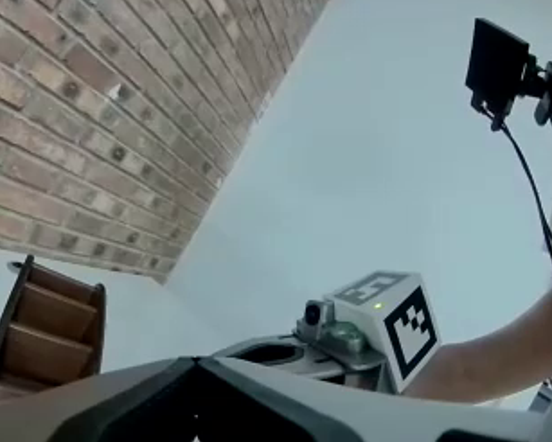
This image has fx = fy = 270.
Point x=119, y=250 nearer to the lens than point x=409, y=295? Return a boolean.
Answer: False
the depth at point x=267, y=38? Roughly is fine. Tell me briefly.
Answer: Approximately 823mm.
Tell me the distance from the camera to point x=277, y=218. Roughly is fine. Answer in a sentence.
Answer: The camera is 878mm from point x=277, y=218.
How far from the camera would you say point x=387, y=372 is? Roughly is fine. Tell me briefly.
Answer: Looks like 179mm.
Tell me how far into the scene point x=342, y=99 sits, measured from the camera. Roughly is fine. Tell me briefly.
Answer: Depth: 939mm.
